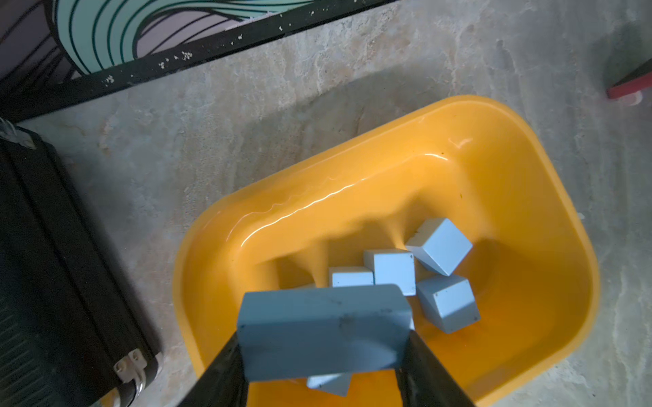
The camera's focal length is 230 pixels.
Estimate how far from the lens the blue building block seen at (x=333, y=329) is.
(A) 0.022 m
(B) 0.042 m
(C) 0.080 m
(C) 0.080 m
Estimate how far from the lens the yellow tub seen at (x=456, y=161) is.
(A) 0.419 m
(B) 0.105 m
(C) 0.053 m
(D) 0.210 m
(D) 0.210 m
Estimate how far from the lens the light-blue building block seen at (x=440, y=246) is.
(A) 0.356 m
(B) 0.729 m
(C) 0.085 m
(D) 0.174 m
(D) 0.174 m
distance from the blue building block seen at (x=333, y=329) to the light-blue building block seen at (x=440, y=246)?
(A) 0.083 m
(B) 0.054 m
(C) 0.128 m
(C) 0.128 m
